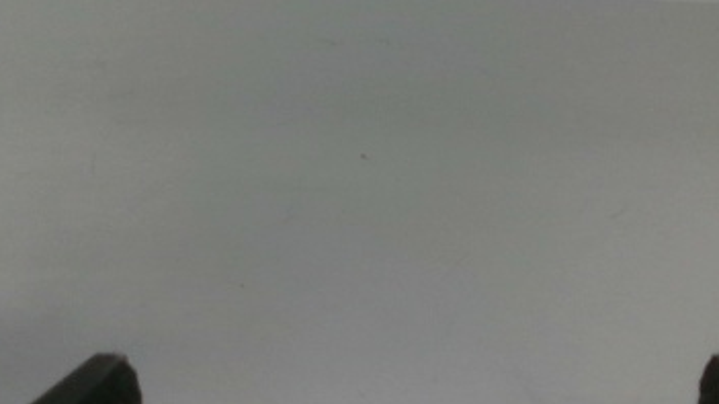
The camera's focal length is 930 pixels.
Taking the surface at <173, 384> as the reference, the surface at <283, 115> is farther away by 15 centimetres.
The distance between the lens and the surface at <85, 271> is 36 centimetres.
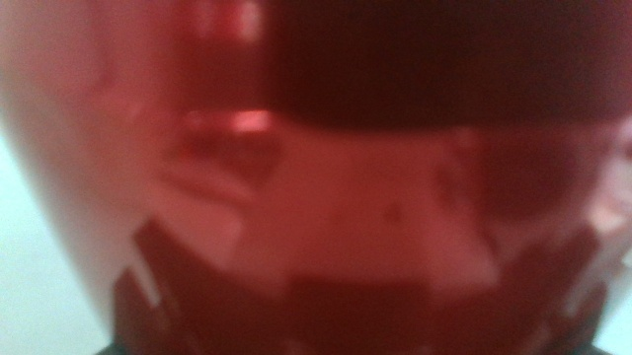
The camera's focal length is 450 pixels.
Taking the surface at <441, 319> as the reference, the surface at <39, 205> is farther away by 11 centimetres.
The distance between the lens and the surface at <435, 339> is 11 centimetres.
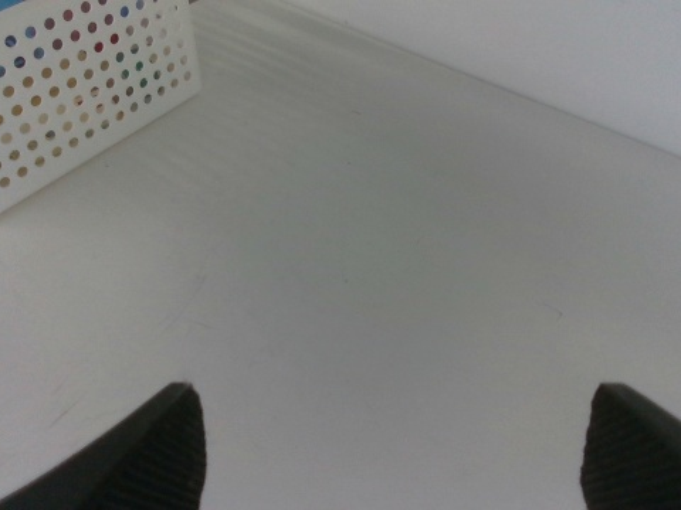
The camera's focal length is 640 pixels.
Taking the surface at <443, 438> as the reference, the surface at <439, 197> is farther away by 14 centimetres.
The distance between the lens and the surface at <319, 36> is 69 centimetres.
